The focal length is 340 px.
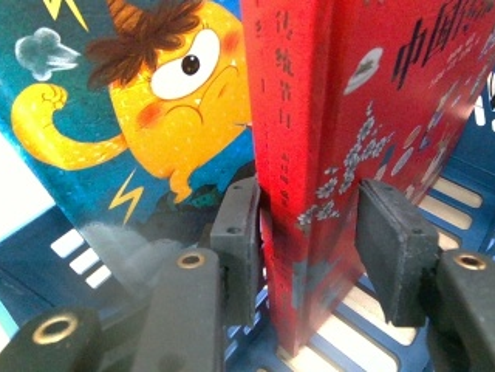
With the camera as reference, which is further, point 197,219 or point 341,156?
point 197,219

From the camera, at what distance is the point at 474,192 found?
0.780 ft

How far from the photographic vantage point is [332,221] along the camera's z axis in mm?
91

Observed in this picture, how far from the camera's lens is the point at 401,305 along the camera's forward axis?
2.94 inches

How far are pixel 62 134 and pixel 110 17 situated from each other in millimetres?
45

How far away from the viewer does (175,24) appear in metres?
0.133

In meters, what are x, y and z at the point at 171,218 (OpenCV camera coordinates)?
(-0.039, 0.016, 0.178)

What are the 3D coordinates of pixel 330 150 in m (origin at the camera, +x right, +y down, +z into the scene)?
(0.017, -0.007, 0.069)

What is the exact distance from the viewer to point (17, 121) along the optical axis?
12.0 centimetres

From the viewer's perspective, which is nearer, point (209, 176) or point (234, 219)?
point (234, 219)

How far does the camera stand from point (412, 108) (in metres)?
0.092

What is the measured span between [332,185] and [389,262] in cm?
2.3

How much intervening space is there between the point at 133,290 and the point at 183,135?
9.0 cm

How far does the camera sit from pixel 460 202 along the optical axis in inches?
9.15

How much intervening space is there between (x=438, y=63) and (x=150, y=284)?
17.3cm

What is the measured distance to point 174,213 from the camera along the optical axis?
17.7cm

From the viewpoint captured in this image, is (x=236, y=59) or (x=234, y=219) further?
(x=236, y=59)

